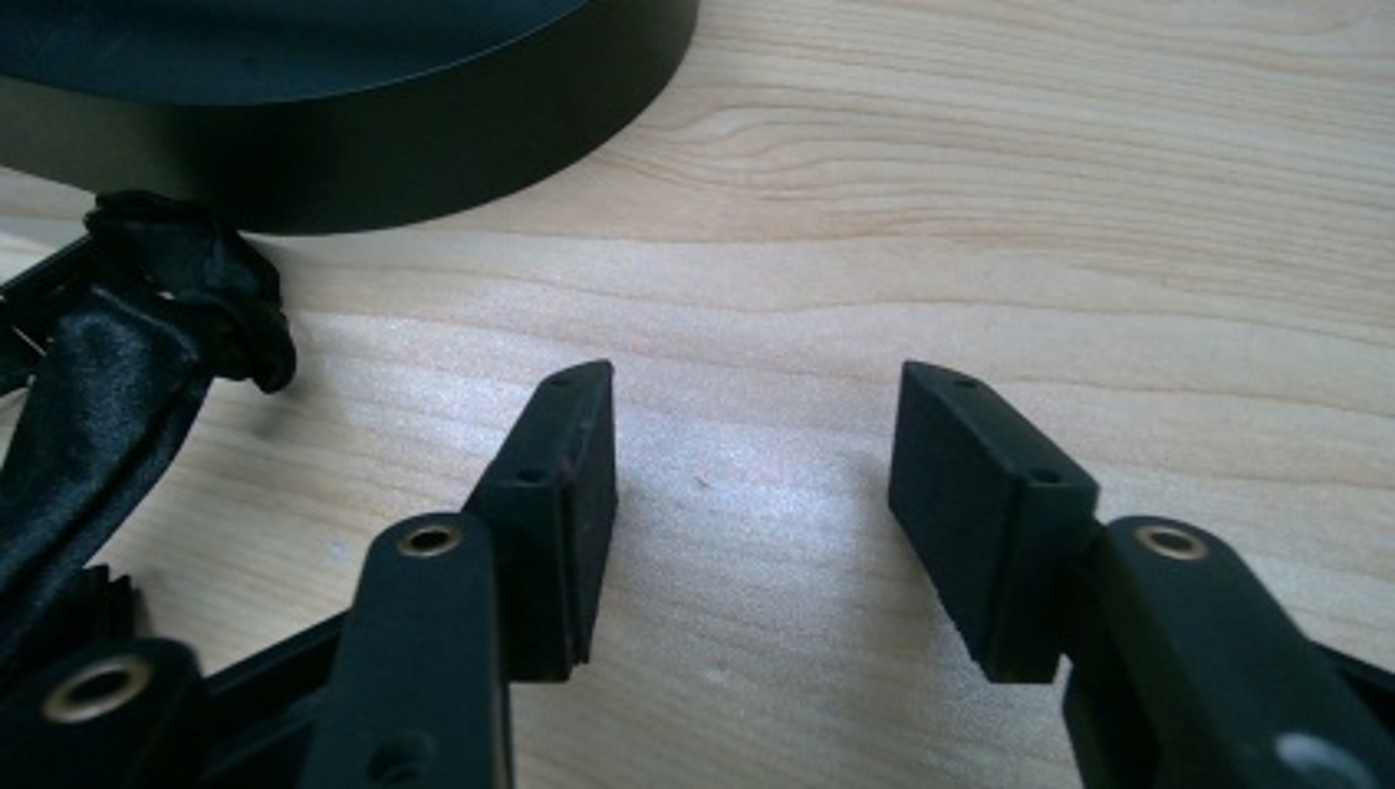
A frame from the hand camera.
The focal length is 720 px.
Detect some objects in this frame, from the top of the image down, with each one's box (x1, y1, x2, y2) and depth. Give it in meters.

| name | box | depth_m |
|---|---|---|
| black round tray | [0, 0, 698, 233] | 0.113 |
| black satin hair tie | [0, 194, 296, 681] | 0.086 |

